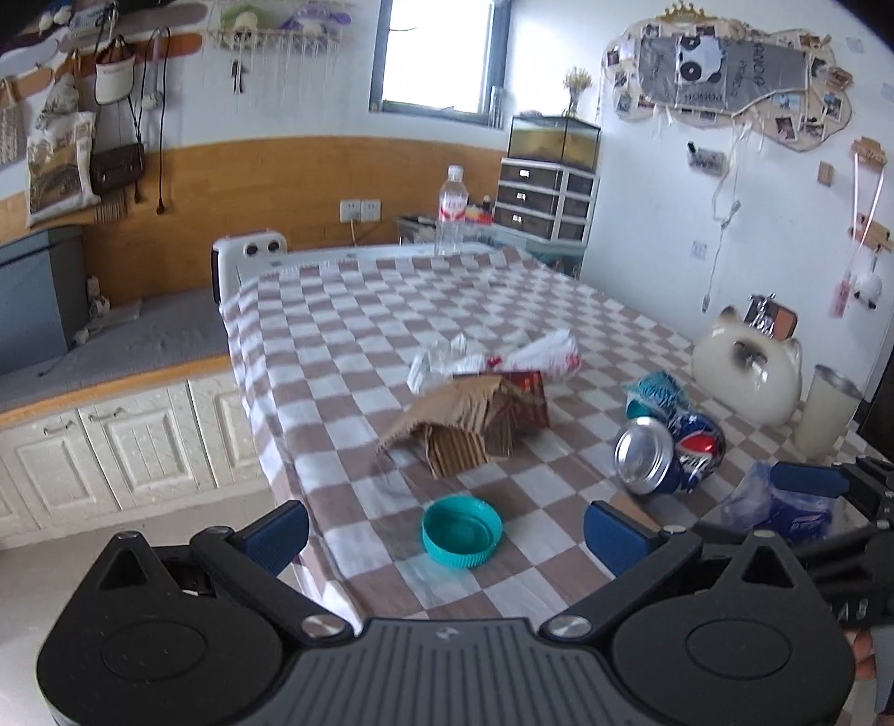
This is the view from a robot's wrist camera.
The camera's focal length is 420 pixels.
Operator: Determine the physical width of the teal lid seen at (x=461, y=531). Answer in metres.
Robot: The teal lid seen at (x=461, y=531): about 0.05 metres.
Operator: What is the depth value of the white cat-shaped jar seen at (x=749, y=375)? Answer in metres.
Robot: The white cat-shaped jar seen at (x=749, y=375) sits about 0.43 metres away.
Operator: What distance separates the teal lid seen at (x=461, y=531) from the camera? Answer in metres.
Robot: Around 0.26 metres.
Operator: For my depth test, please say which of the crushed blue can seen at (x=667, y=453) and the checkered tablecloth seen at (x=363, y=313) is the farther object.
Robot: The checkered tablecloth is further.
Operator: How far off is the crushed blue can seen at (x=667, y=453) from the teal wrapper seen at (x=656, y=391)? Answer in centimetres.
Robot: I get 11 centimetres.
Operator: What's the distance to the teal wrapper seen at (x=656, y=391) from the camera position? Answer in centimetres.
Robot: Close to 37 centimetres.
